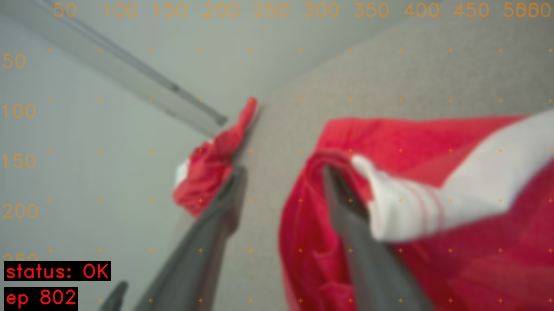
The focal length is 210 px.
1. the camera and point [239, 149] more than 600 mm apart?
No.
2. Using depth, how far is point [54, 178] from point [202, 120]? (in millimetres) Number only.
501
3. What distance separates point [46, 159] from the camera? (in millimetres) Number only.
550
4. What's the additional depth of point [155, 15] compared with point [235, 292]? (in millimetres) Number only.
337
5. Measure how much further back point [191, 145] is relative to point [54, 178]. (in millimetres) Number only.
285
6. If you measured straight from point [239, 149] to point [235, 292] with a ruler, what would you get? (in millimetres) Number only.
242
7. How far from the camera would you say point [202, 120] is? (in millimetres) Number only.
901
